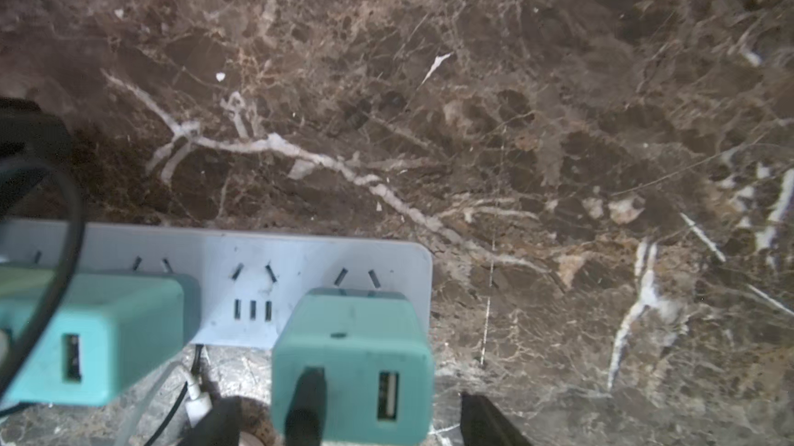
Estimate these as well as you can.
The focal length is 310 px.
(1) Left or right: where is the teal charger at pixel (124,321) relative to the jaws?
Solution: left
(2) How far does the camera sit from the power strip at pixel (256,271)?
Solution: ~12.6 cm
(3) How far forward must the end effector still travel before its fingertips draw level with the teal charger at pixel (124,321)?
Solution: ~0.6 cm
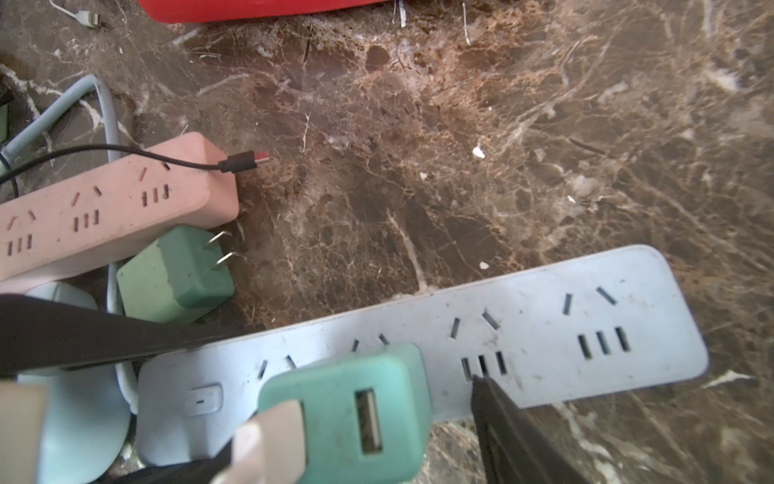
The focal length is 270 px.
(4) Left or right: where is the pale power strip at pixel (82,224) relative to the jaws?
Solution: left
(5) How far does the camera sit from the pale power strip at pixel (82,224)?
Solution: ~14.7 cm
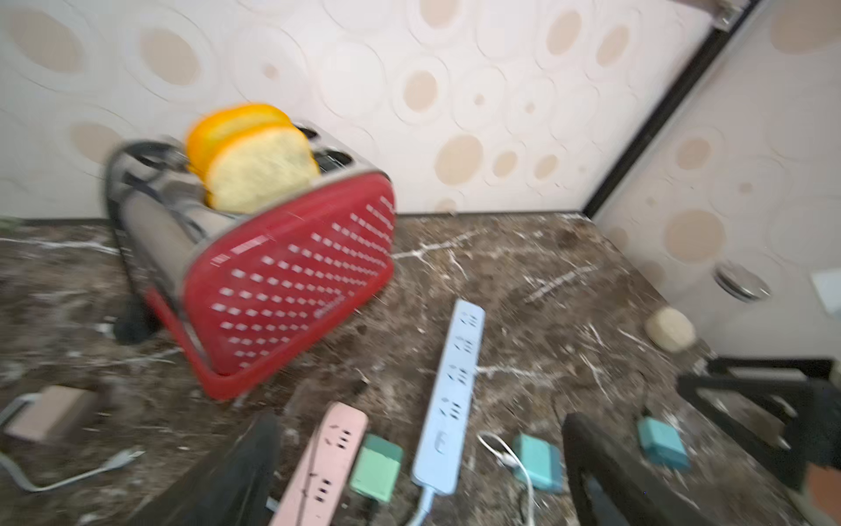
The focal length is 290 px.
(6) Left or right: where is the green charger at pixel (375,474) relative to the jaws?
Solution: left
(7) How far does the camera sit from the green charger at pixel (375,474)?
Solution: ~28.7 cm
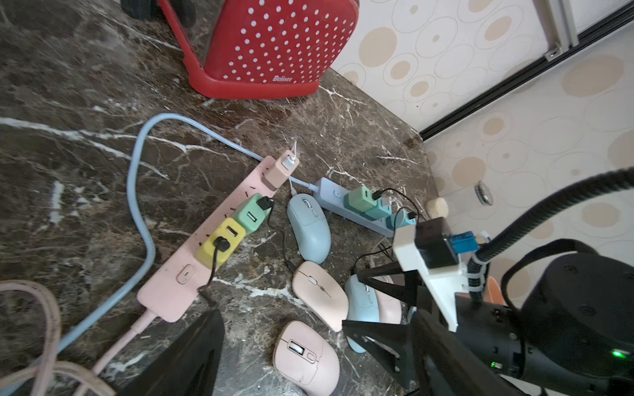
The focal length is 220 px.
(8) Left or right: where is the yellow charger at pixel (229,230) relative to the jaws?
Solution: left
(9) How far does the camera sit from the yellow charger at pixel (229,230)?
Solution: ~22.6 cm
